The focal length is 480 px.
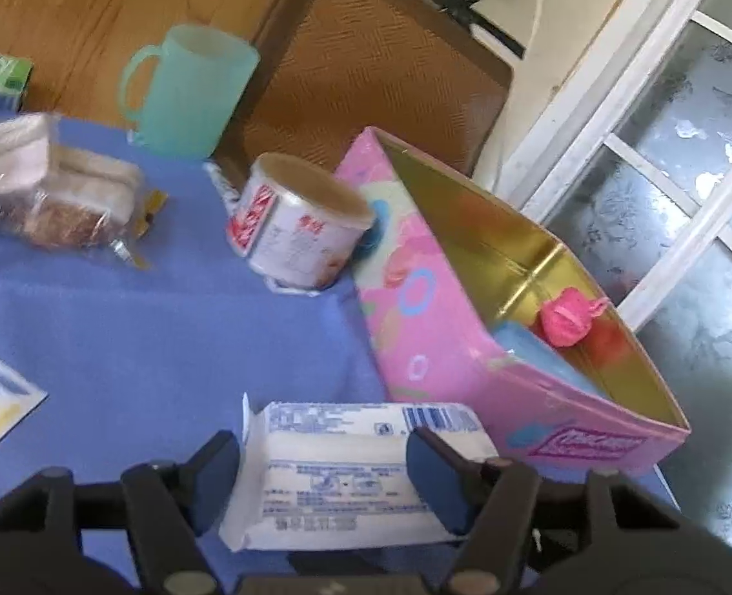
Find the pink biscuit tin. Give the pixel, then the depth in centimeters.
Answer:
(432,330), 24.3 centimeters

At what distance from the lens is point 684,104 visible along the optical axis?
1.781ft

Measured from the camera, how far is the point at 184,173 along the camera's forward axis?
328 mm

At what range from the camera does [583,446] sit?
28.4 cm

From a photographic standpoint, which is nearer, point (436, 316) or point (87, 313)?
point (87, 313)

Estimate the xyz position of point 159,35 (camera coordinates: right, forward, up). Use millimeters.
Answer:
(-183, 362, 244)

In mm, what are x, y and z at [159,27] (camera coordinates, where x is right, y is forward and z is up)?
(-182, 356, 250)

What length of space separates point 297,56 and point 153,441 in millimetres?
386

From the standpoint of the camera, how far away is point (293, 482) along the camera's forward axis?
129mm

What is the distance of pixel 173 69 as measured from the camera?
313 millimetres

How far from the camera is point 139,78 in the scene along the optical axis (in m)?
0.32

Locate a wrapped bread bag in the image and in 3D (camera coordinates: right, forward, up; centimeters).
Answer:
(61, 195), at (-14.1, 18.7, 5.0)

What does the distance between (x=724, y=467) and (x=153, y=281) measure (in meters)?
0.62

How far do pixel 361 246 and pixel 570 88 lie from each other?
518mm

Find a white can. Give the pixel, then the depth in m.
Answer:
(300, 226), 0.269 m

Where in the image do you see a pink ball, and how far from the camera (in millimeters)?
(567, 321), 464 millimeters

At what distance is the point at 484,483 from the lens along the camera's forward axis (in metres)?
0.10

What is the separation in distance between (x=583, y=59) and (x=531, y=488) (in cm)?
73.0

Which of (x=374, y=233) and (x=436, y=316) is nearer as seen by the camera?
(x=436, y=316)

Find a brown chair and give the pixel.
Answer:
(372, 66)

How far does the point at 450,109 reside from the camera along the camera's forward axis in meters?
0.55

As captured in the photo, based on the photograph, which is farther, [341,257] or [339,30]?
[339,30]

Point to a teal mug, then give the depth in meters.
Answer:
(184,91), 0.329 meters
